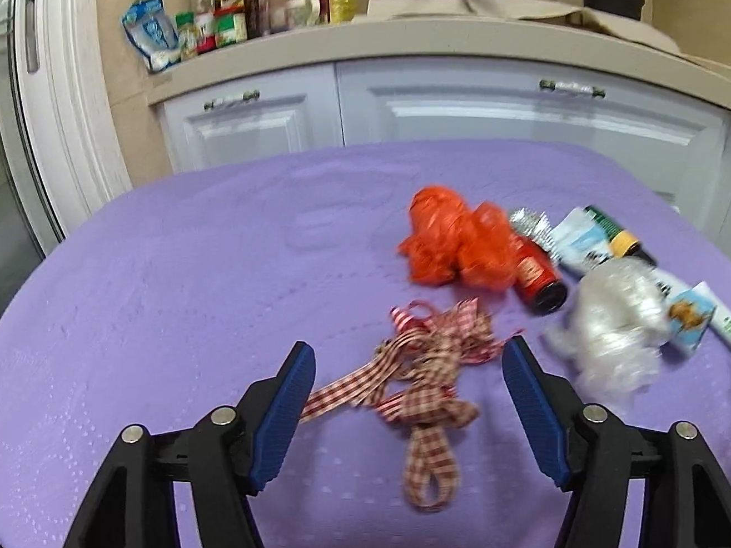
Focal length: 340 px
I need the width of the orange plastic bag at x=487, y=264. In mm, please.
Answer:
29 millimeters.
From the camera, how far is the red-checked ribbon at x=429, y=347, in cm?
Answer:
14.4 centimeters.
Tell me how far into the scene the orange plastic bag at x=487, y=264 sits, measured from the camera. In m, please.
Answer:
0.170 meters.
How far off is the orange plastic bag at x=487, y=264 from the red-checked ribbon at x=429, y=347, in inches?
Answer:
2.1 inches.
